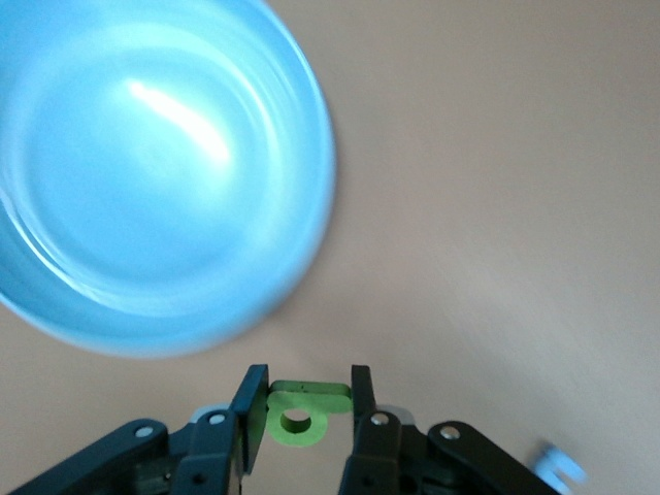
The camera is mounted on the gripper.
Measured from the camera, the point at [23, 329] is 22.9 cm away.
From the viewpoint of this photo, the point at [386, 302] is 23.6 cm away.
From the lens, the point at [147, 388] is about 23.5 cm away.
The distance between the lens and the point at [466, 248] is 23.5 cm.
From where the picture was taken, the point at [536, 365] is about 24.4 cm away.
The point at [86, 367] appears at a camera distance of 23.2 cm.
